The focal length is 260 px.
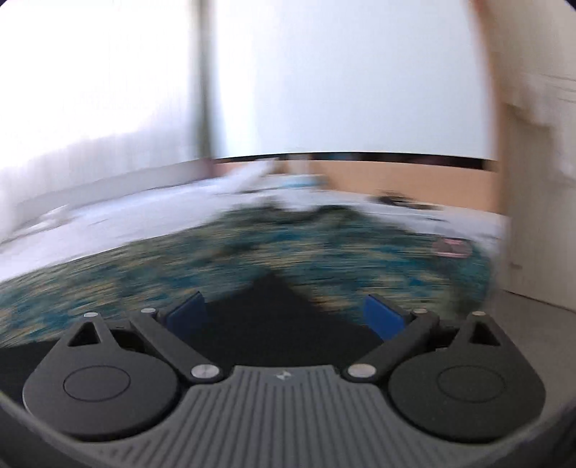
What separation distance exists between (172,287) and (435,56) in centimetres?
84.2

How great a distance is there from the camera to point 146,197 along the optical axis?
128.3 cm

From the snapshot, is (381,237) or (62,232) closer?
(381,237)

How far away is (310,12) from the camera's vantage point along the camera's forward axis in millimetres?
830

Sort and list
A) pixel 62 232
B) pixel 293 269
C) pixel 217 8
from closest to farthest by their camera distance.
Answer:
pixel 293 269, pixel 62 232, pixel 217 8

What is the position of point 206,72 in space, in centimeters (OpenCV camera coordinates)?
(-54.3, -107.0, 158.1)

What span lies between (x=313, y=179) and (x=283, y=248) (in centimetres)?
56.6

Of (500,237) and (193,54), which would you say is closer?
(500,237)

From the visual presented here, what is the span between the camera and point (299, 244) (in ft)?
1.52

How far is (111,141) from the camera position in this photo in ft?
4.54

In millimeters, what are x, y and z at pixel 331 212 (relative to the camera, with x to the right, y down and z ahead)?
(97, -32, 566)

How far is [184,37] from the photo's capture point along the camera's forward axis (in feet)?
4.84

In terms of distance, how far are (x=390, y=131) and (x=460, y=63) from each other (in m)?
0.32

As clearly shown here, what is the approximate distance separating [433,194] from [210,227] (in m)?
0.62

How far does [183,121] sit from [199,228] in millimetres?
1335

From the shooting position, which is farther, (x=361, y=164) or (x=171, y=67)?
(x=171, y=67)

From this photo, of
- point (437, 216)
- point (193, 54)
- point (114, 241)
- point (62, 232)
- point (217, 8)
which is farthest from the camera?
point (193, 54)

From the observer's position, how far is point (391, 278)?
32.4cm

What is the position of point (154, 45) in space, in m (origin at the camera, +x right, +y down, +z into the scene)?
(-0.898, -1.253, 1.370)

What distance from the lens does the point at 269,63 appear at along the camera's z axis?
110.2cm

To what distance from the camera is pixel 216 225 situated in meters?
0.64

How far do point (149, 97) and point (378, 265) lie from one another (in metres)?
1.77

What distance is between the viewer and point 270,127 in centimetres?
121.3
